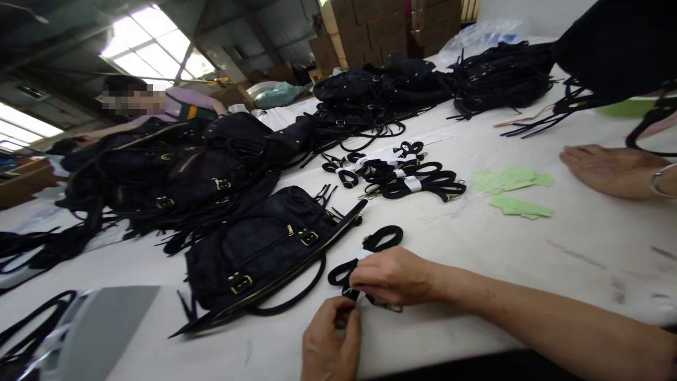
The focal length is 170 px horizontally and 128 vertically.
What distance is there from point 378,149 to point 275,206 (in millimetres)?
396

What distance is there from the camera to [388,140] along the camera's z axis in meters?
0.586

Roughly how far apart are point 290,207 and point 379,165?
0.278m

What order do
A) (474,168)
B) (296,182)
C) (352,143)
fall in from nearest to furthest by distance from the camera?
(474,168), (296,182), (352,143)

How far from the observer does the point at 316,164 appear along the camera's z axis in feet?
2.035

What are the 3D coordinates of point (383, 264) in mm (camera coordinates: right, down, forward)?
(58, 125, 209)

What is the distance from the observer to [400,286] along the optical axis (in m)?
0.189

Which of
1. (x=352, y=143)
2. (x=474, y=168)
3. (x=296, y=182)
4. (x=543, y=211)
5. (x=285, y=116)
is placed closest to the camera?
(x=543, y=211)

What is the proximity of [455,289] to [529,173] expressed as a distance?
0.363 metres

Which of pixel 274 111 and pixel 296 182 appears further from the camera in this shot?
pixel 274 111

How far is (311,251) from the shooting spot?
1.128ft

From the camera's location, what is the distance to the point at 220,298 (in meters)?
0.317

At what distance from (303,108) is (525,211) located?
141.9 cm

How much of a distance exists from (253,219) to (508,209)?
1.805ft

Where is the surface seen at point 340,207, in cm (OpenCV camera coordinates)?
(0.7, 5.7, 43.1)

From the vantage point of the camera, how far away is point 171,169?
0.522 m

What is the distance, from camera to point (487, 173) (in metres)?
0.363

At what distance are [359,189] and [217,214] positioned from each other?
392mm

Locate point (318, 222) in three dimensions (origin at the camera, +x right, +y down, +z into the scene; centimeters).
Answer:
(-4.2, 9.5, 37.5)

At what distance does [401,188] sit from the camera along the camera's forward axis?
39.0cm

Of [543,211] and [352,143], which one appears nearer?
[543,211]

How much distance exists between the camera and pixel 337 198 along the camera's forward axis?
0.457 meters
